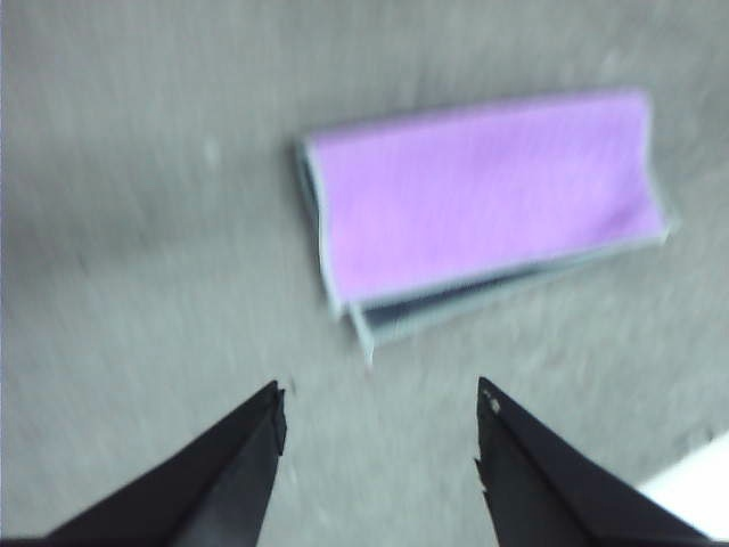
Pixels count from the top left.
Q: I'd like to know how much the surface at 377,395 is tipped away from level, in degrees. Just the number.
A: 0
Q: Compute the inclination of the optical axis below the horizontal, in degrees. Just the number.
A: 71
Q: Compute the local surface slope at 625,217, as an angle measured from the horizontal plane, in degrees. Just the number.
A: 11
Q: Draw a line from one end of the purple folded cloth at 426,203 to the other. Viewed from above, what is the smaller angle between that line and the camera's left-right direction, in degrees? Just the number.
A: 13
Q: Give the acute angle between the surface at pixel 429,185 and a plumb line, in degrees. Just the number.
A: 79
